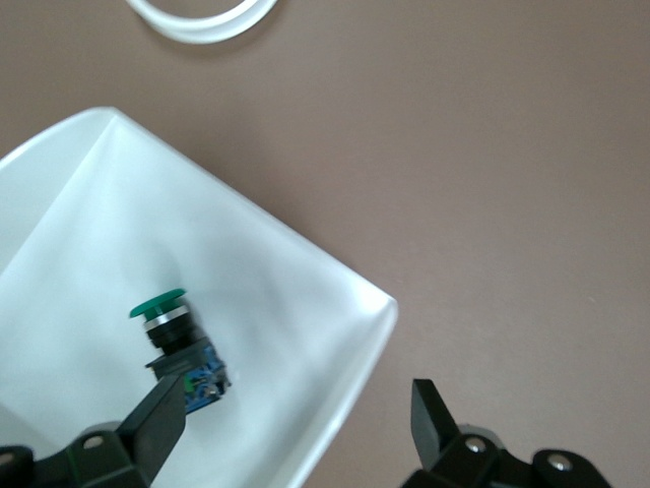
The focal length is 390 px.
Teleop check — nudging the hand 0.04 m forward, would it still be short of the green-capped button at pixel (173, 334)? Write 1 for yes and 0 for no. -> 1
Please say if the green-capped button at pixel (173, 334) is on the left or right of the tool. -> Left.
